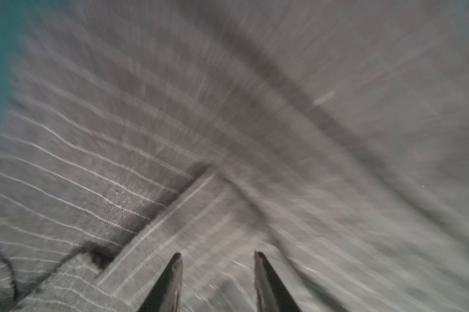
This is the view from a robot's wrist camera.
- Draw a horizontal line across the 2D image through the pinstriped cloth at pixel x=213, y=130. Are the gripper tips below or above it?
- below
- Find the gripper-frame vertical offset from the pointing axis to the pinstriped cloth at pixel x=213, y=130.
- up: 5.7 centimeters
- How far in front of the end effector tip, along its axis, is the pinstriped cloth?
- 3.6 centimeters
